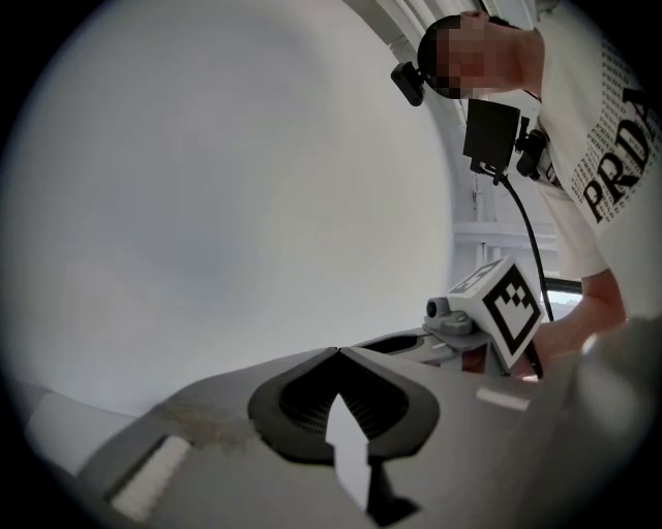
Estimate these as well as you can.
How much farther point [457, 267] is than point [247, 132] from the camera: 60.1 in.
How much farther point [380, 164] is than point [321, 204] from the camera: 5.2 in.
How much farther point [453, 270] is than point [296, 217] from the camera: 55.9 in.
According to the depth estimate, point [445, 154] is 45.8 in from the camera.
